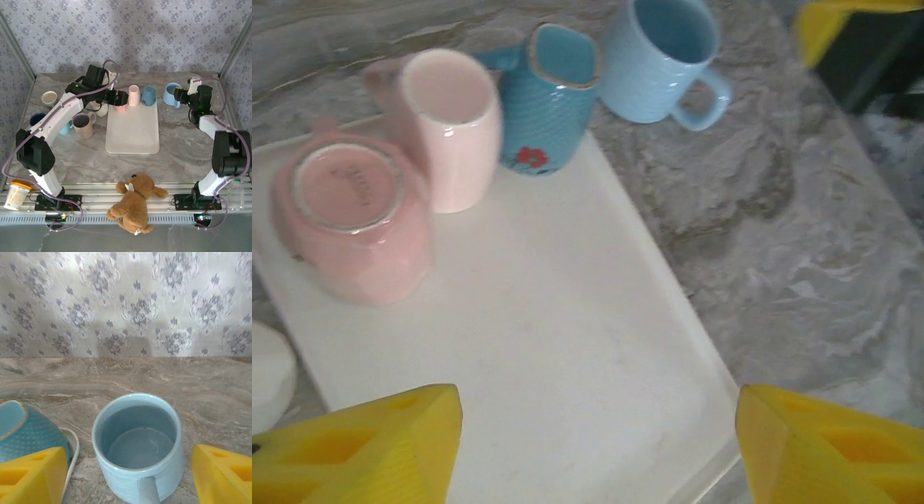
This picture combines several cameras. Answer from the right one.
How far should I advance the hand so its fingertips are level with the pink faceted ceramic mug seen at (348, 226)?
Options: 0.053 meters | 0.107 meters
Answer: 0.107 meters
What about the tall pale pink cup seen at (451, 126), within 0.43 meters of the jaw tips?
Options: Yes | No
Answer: Yes
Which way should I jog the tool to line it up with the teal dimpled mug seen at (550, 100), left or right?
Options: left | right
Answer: left
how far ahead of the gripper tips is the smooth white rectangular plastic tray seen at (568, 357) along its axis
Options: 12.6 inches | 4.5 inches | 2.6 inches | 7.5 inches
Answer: 7.5 inches
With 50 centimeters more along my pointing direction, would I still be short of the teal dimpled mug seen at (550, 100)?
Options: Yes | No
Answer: No
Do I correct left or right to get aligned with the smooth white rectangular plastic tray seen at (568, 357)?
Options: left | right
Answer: left
